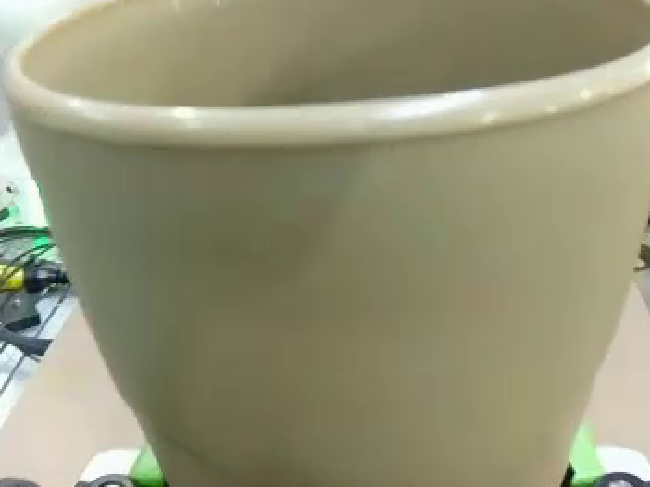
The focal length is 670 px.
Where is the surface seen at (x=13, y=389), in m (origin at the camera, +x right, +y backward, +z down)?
(-0.333, -0.658, 0.161)

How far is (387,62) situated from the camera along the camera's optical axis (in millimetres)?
114

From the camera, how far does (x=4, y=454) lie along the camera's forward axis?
433 mm

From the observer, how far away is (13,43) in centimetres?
69.4

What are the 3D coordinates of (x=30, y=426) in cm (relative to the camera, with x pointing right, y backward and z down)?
(-22.1, -46.1, 14.0)

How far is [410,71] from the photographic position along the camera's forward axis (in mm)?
114

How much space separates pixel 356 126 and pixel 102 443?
473 millimetres

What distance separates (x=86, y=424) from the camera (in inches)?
18.64

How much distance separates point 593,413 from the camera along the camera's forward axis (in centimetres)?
56.0

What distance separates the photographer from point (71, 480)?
16.93 inches

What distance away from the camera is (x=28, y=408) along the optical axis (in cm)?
47.4

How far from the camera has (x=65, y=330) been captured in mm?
552

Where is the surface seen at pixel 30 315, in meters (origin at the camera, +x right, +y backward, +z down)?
(-0.344, -0.733, 0.089)
